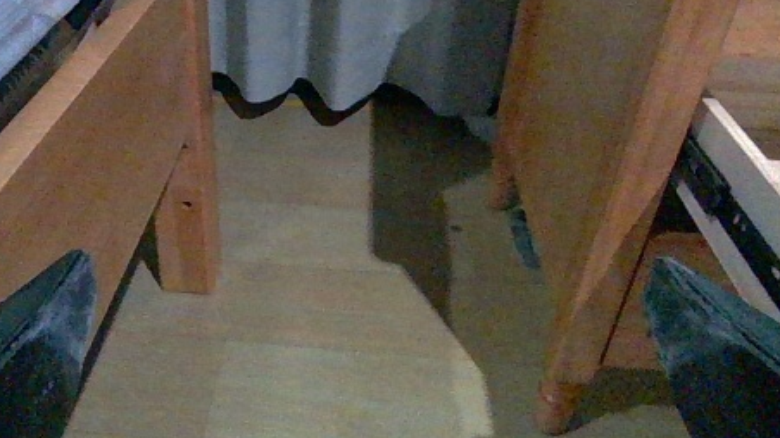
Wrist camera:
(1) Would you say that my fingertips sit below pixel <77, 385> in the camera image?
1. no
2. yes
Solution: 1
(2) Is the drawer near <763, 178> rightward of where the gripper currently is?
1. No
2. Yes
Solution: 2
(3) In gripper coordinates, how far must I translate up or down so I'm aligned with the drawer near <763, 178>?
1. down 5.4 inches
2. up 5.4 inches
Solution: 1
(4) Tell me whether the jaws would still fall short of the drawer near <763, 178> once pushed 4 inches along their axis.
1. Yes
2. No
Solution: 1
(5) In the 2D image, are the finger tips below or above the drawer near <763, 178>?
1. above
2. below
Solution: 2
